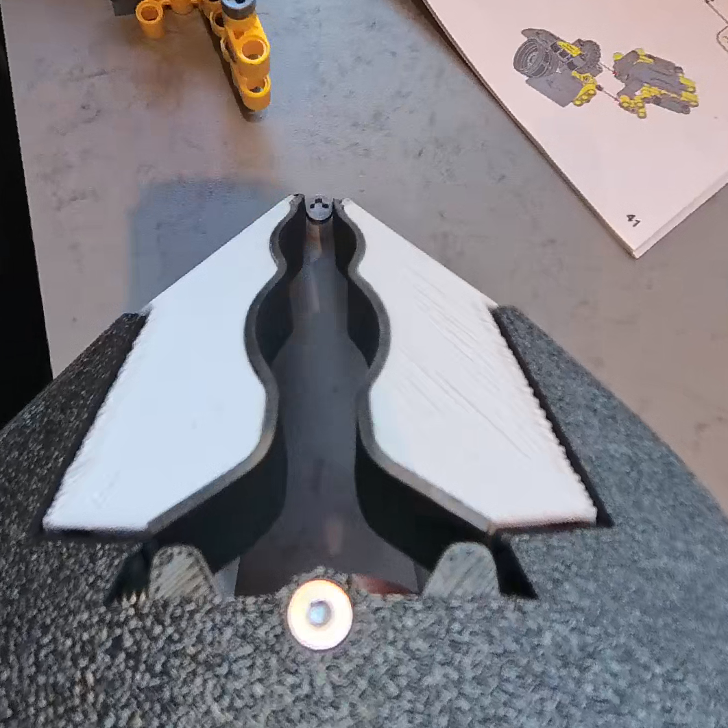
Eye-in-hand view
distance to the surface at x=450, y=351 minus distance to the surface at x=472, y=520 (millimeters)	21
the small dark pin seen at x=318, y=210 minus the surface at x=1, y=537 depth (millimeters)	82
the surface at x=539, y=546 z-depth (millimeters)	68
